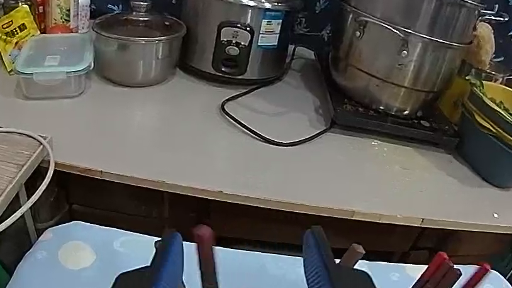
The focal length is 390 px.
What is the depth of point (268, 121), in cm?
69.9
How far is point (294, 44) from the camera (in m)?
1.040
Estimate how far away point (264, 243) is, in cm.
64.7
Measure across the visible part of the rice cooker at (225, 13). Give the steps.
True size ≈ 22.6 cm
Endpoints: (182, 9), (293, 21)
Size in pixels = √((293 − 182)² + (21 − 9)²) = 112 px
